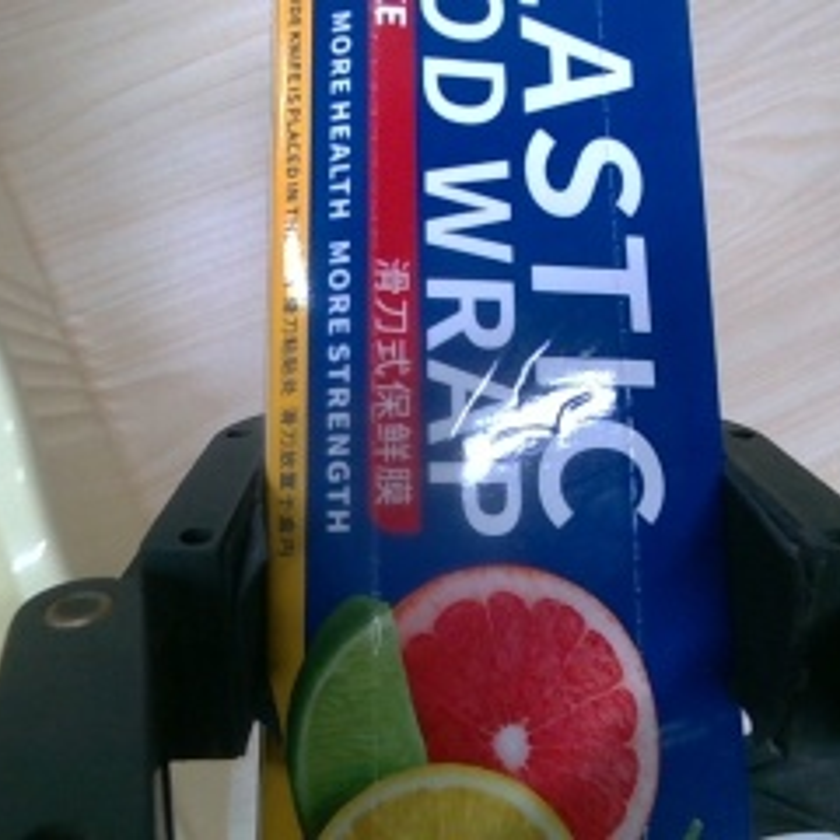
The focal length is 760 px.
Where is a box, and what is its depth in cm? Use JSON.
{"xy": [502, 631], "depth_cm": 8.2}
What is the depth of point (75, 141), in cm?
29.0
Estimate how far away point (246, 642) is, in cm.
7.7
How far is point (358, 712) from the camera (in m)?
0.08
